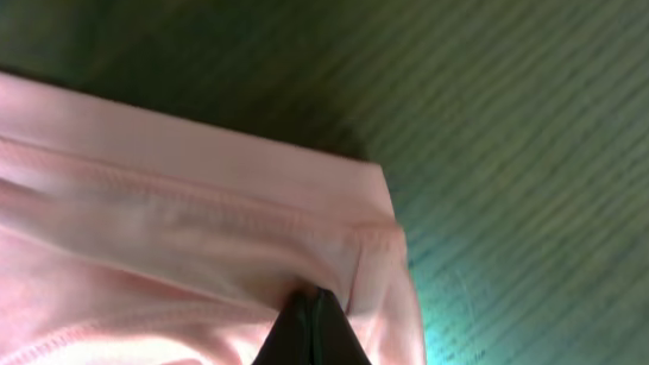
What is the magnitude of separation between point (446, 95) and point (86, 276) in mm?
101

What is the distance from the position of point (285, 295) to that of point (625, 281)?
99 mm

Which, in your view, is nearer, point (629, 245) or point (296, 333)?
point (296, 333)

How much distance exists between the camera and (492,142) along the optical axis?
0.103 meters

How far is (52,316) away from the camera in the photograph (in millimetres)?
92

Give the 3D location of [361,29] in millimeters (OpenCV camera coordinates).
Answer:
(9, -38, 94)

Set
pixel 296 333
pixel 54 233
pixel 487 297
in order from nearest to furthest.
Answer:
pixel 296 333 < pixel 54 233 < pixel 487 297

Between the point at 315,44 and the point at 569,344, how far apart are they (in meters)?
0.113

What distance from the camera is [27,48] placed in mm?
87

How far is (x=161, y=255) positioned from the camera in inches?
3.66

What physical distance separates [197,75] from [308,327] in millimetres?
63

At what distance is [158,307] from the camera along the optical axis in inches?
3.69

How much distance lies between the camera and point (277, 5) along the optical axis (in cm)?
9.1

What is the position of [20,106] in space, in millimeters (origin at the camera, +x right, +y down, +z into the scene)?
(-71, -18, 87)

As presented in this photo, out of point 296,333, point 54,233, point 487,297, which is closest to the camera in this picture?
point 296,333

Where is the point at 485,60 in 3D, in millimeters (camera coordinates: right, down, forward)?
(41, -31, 99)

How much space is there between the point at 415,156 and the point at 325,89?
1.15 inches

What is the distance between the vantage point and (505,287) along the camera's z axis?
11.1 cm

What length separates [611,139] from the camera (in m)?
0.106

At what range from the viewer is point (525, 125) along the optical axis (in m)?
0.103

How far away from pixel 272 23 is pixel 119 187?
54 millimetres

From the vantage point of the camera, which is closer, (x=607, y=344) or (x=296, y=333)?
(x=296, y=333)
